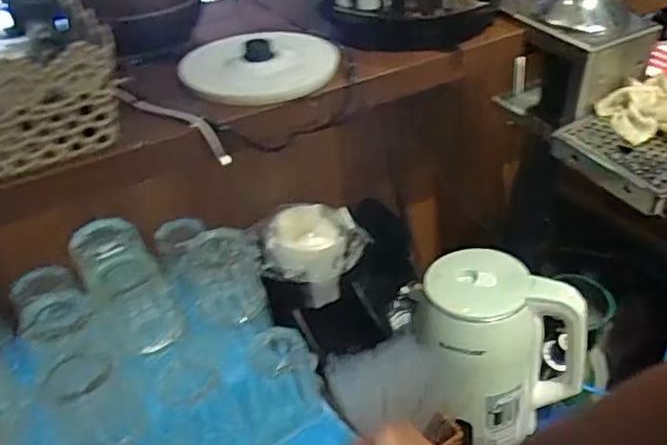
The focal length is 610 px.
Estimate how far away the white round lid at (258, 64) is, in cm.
65.2
